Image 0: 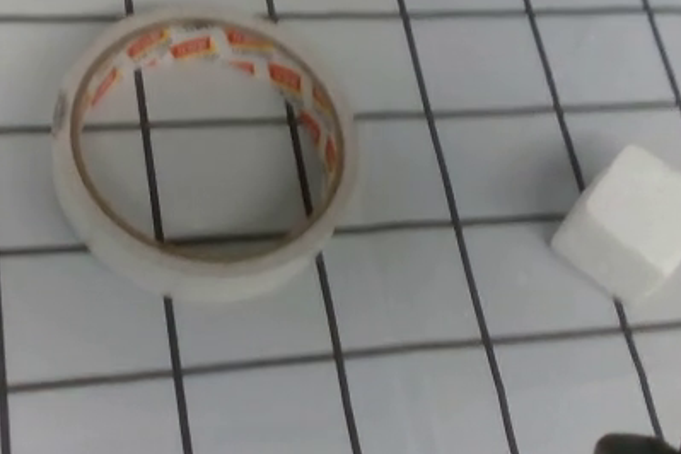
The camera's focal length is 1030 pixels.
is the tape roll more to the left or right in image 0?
left
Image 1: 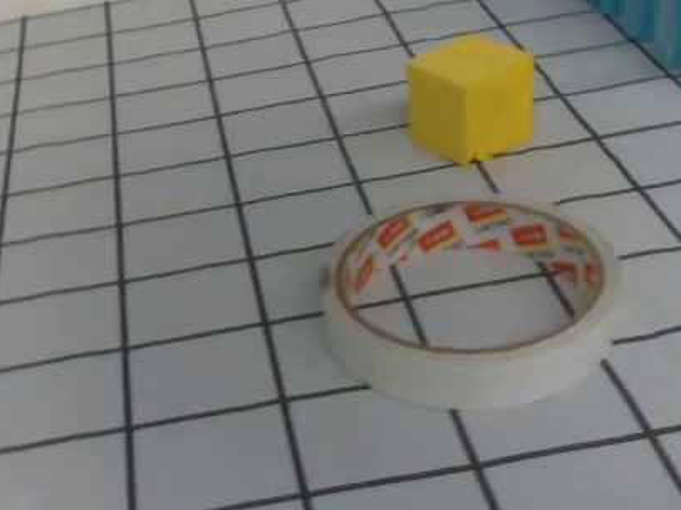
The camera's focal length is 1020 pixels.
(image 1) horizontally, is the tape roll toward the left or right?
right
